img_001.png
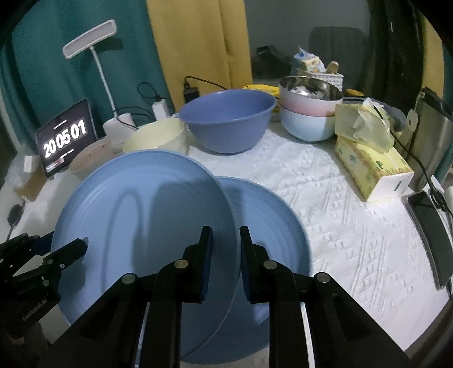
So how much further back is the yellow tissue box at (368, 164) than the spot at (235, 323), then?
0.050 meters.
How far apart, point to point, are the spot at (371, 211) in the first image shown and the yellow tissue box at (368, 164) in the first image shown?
0.061 meters.
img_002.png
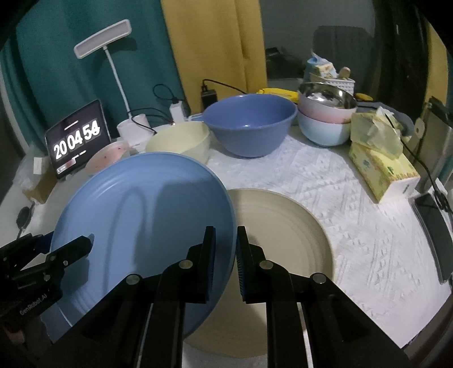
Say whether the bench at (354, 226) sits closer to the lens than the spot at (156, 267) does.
No.
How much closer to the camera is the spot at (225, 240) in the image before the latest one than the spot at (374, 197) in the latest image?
0.075 meters.
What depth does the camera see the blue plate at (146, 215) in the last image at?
0.155 meters.
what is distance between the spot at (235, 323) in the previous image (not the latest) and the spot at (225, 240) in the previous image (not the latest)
0.078 meters.
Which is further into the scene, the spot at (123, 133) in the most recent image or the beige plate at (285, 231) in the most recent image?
The spot at (123, 133) in the most recent image.
